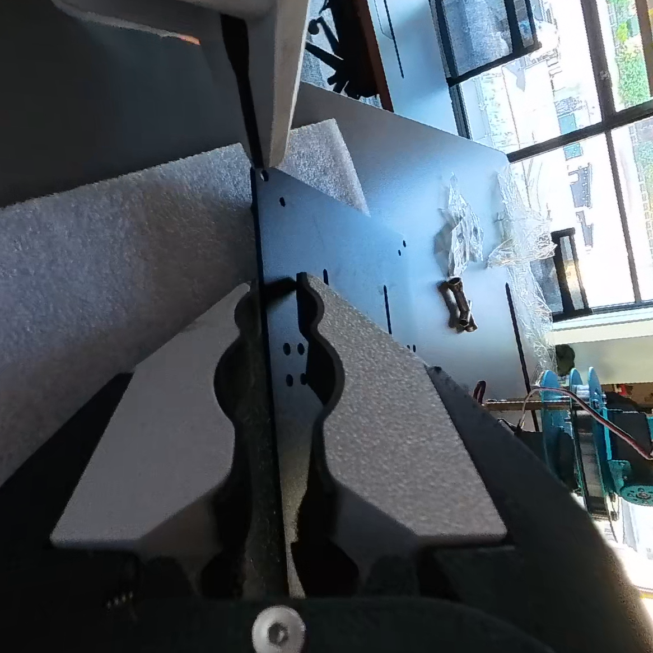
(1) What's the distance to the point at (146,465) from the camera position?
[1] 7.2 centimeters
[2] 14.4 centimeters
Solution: 1
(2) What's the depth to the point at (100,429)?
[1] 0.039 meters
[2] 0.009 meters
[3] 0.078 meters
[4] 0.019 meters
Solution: 3
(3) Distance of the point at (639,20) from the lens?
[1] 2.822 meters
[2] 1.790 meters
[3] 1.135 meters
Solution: 1
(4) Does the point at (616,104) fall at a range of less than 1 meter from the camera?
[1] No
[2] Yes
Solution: 1
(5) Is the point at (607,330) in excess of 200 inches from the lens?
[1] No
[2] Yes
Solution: 1
